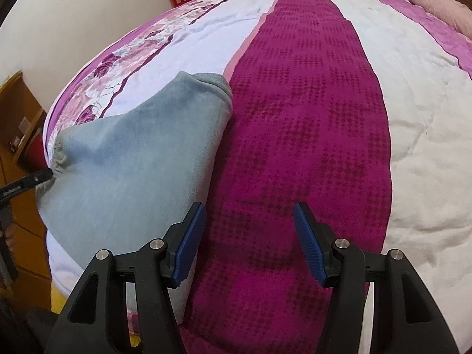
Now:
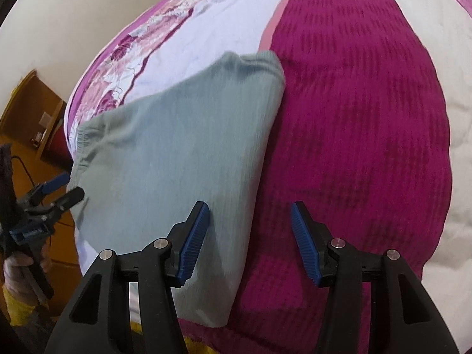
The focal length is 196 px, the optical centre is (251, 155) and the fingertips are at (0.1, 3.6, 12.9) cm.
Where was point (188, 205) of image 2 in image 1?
[147, 213]
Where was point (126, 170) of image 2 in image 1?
[97, 179]
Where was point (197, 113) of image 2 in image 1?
[156, 130]
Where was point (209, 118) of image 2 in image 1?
[165, 135]
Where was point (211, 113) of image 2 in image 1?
[167, 131]
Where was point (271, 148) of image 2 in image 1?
[221, 165]
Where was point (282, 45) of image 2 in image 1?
[242, 76]
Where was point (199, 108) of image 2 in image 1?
[158, 126]
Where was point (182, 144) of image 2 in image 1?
[144, 159]
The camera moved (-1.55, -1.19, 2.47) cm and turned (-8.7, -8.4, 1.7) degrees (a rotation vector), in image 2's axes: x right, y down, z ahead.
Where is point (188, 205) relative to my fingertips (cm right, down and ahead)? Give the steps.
Same point in image 1: (147, 213)
Lens distortion: too large to triangulate
Depth: about 13.6 cm
Right of the camera: about -4.6 cm
Down from the camera: about 3.7 cm
Offset = (right, down, depth) - fingertips = (-4.6, 3.7, 13.6) - (0.1, 3.6, 12.9) = (-4.7, 0.1, 0.7) cm
Is that point where the fingertips would close? maybe
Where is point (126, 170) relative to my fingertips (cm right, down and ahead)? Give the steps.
Same point in image 1: (97, 179)
Lens distortion: too large to triangulate
Depth: about 18.3 cm
Right of the camera: about -13.7 cm
Down from the camera: about 1.6 cm
Offset = (right, down, depth) - fingertips = (-13.7, 1.6, 18.3) - (0.1, 3.6, 12.9) = (-13.8, -2.0, 5.4) cm
Is that point where the fingertips would close? no
